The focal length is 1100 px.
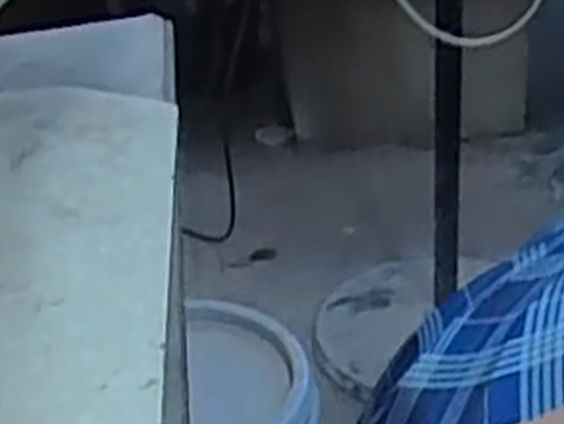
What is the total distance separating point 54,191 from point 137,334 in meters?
0.200

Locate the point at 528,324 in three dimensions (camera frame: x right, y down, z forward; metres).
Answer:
(0.200, 0.092, 0.911)

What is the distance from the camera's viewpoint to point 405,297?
1.815 m

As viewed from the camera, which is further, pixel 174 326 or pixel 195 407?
pixel 195 407

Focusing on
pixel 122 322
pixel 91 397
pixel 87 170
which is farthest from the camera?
pixel 87 170

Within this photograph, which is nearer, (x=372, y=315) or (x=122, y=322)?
(x=122, y=322)

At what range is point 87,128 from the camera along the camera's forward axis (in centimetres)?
92.0

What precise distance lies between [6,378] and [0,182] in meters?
0.225

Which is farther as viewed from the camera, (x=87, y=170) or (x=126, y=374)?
(x=87, y=170)

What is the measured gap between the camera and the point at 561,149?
250.1 cm

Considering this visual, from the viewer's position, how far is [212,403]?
108.4 centimetres

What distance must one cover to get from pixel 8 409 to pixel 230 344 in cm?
57.0

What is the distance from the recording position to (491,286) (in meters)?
1.071

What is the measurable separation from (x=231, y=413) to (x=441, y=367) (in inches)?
8.65

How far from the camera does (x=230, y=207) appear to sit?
2142 mm

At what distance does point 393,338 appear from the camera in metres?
1.799

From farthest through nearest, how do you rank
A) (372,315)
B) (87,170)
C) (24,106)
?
(372,315)
(24,106)
(87,170)

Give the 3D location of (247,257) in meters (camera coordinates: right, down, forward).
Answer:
(-0.064, 0.083, 2.031)

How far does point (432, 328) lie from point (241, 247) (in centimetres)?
92.6

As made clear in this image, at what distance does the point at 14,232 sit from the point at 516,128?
1833 mm

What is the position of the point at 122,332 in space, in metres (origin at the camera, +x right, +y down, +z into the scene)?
(-0.098, 0.074, 0.670)

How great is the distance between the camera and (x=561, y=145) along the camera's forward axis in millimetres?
2521

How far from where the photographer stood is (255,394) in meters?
1.110
